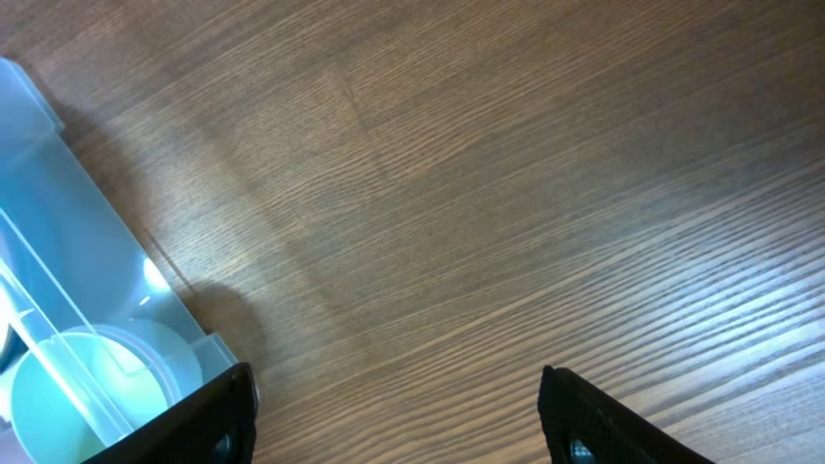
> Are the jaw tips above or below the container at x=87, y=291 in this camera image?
The jaw tips appear below the container at x=87, y=291 in the camera image.
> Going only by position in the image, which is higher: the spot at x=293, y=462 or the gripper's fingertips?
The gripper's fingertips are higher in the image.
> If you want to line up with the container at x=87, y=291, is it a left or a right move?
Left for the container at x=87, y=291.
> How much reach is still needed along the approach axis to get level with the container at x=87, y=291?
17.5 centimetres along the approach axis.
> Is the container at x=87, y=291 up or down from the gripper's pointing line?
It's down in the gripper's frame.
